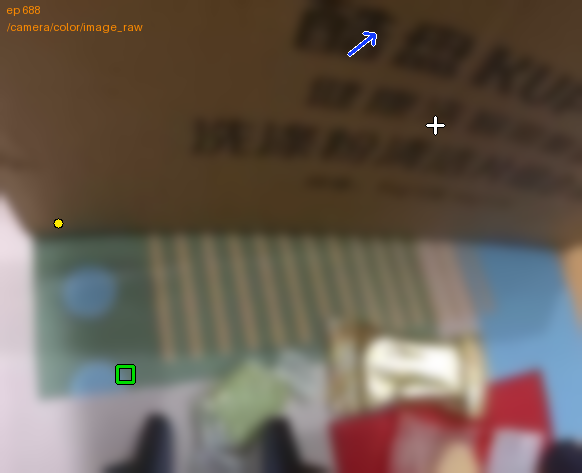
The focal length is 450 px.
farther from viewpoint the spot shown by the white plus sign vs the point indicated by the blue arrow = The spot shown by the white plus sign
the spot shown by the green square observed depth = 12 cm
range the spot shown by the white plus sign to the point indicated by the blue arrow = 3 cm
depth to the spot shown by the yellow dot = 12 cm
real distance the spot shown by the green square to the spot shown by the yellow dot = 5 cm
